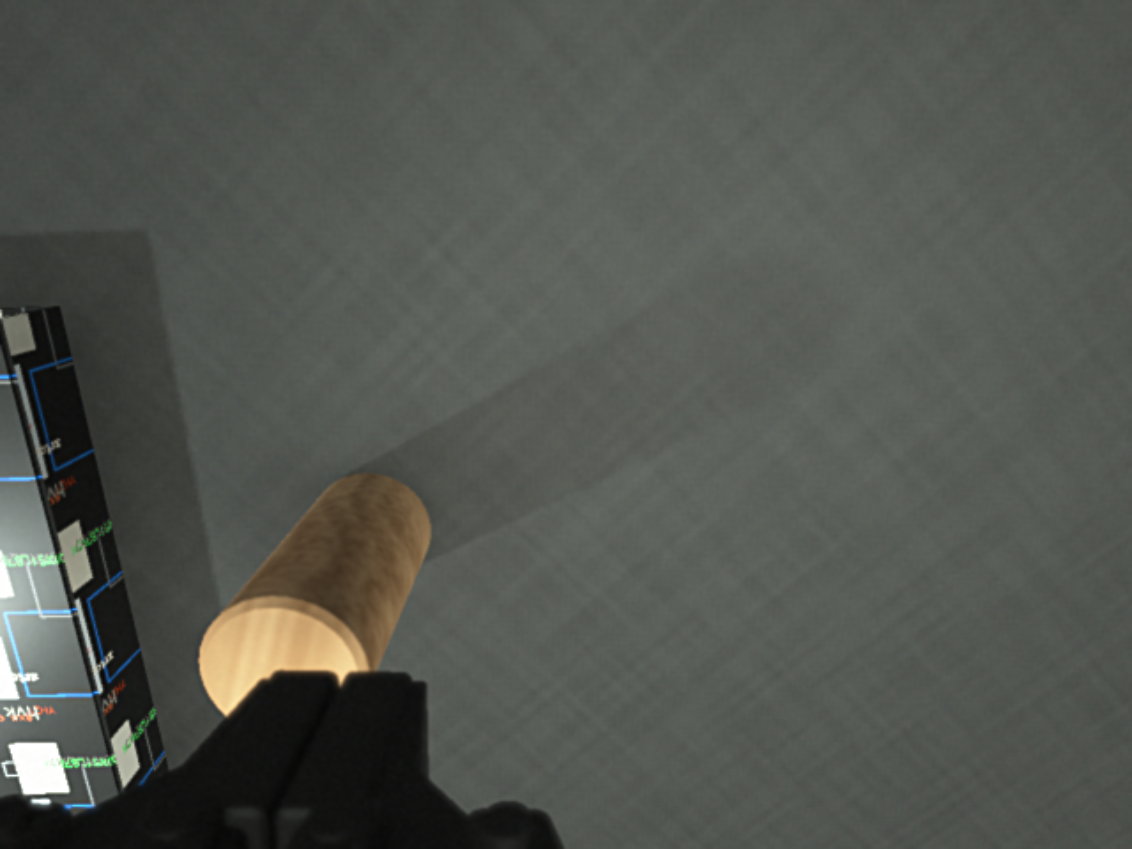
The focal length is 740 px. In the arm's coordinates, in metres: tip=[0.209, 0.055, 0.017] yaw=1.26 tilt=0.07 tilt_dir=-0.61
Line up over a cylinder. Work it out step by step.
Cylinder: pixel (322, 591)
Spot straight below the gripper: (461, 476)
Error right in the picture ~ -0.017 m
Error up in the picture ~ -0.001 m
Picture right, in the arm's axes = (cos(yaw), sin(yaw)) = (cos(1.26), sin(1.26)) = (0.306, 0.952)
Picture up, in the arm's axes = (-sin(yaw), cos(yaw)) = (-0.952, 0.306)
Move = error right * picture right + error up * picture up = -0.017 * (0.306, 0.952) + (-0.001) * (-0.952, 0.306) = (-0.004, -0.016) m
New position = tip + move = (0.209, 0.055) + (-0.004, -0.016) = (0.205, 0.039) m
Length of the move = sqrt((-0.004)**2 + (-0.016)**2) = 0.016 m
Lined up already (within 0.02 m)? 0.016 < 0.02, so yes
